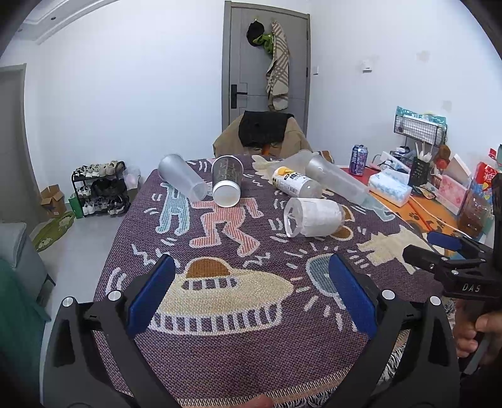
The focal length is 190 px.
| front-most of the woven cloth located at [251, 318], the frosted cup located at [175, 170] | woven cloth |
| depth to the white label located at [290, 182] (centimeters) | 46.0 |
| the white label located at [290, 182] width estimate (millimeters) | 58 |
